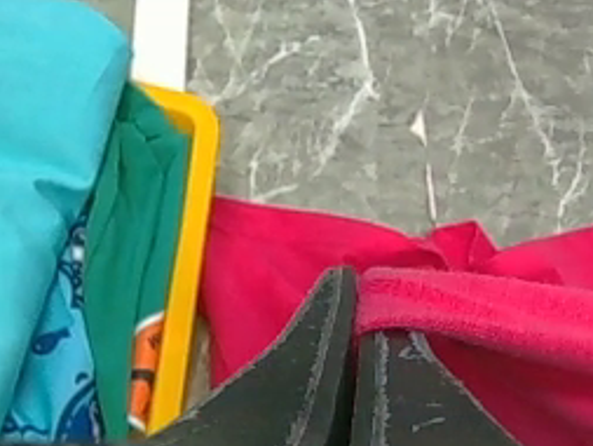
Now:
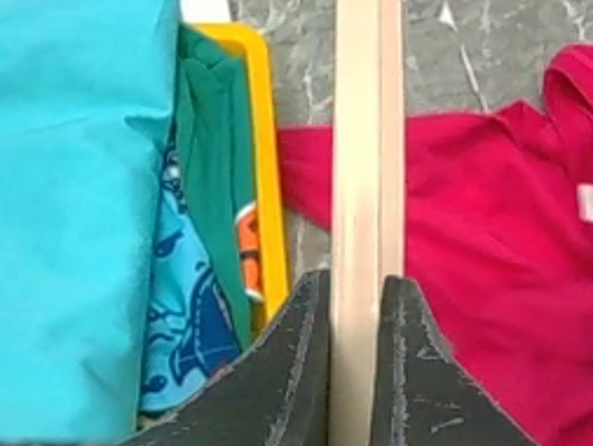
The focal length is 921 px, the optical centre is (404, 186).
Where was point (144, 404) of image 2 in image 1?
out of view
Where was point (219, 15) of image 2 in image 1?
[172, 76]
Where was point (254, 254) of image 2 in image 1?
[148, 374]
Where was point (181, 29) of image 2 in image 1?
[126, 88]
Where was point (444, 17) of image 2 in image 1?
[416, 127]
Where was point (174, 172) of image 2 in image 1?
[77, 254]
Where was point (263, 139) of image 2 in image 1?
[191, 237]
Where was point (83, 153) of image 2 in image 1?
out of view
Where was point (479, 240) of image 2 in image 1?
hidden
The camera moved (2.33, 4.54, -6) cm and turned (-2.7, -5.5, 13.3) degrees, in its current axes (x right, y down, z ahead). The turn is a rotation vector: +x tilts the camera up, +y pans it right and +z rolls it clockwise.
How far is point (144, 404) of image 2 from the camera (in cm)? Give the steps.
In image 1: out of view, so can't triangulate
Depth by eye ~ 41.9 cm
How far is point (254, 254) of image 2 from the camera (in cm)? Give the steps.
In image 1: (148, 374)
Lens distortion: small
With the camera's turn undone = (148, 374) rotated by (2.7, 5.5, -13.3) degrees = (286, 368)
Disparity in y = 368 - 254 = 114 px
Pixels from centre = 368 - 186 = 182 px
Depth = (focal length * move down - pixels from centre * move ahead) / disparity = (921 * 4.54 - 182 * (-6)) / 114 = (4181.34 - (-1092)) / 114 = 5273.34 / 114 = 46.3 cm
